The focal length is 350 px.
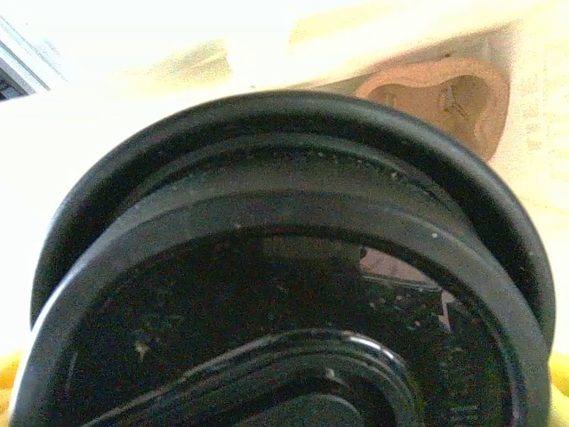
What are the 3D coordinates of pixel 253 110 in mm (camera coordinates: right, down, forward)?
(-5, -19, 65)

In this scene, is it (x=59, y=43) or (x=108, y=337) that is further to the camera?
(x=59, y=43)

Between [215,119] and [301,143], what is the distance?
0.02 metres

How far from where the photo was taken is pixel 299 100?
0.211 feet

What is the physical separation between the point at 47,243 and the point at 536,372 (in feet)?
0.30

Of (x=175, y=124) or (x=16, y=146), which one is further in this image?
(x=16, y=146)

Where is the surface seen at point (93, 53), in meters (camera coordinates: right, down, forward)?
(-0.166, -0.140, 0.304)

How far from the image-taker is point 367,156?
0.07 meters

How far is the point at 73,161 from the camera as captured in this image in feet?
1.07

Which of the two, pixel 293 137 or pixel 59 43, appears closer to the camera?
pixel 293 137

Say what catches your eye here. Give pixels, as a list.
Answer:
- takeout coffee [267,294]

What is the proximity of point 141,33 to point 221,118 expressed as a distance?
0.958ft

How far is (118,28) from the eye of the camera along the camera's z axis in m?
0.30

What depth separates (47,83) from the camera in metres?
0.31

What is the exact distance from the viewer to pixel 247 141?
6.7 cm

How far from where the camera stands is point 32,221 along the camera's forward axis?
0.35 metres

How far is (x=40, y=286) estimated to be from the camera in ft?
0.23
